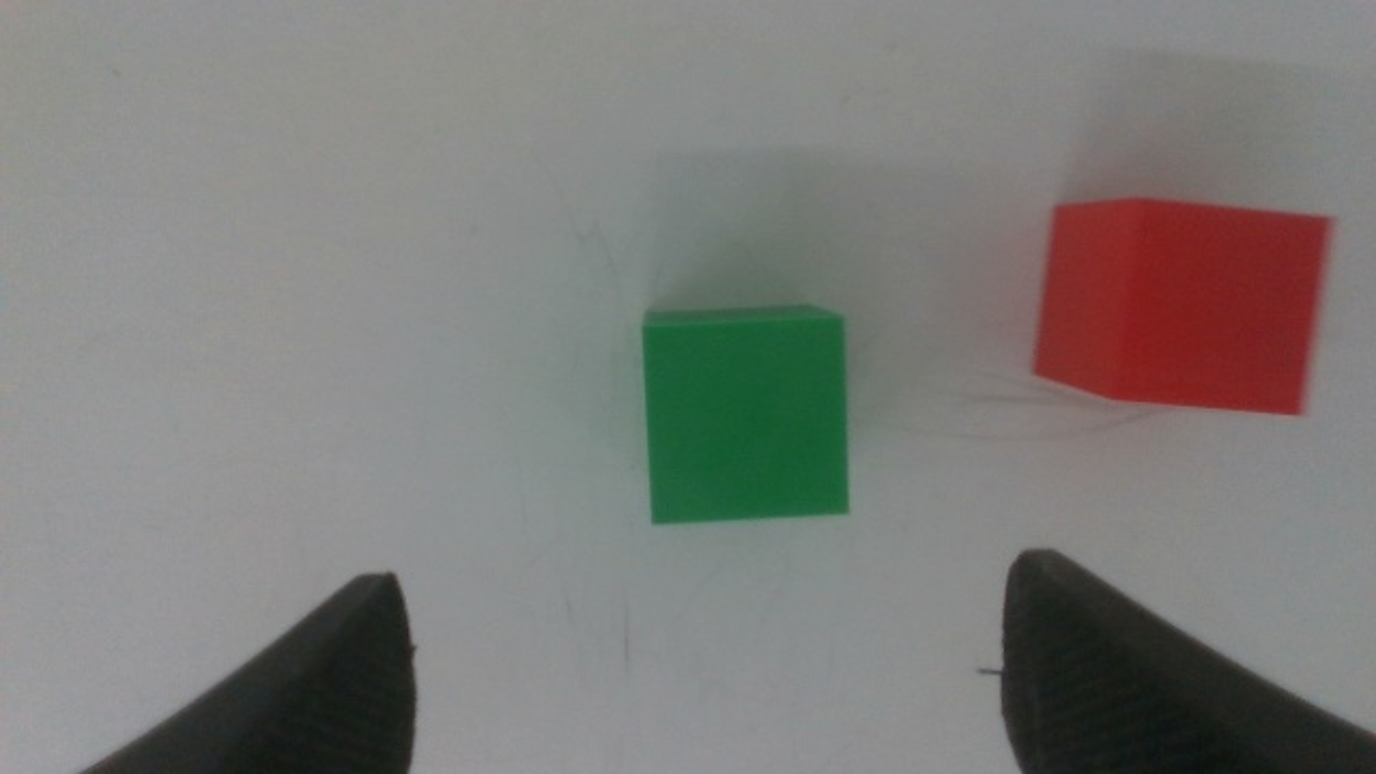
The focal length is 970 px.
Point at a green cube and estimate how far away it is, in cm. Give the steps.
Pixel: (742, 364)
Edges: (742, 310), (751, 516)
Span in the image = √((751 - 742)² + (516 - 310)²) = 206 px
Real span ≈ 5.0 cm
Distance from the camera = focal length · real span / span in the image = 970 · 5.0 / 206 = 23.5 cm
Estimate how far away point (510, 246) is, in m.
0.271
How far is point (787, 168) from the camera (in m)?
0.271
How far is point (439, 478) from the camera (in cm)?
27.8
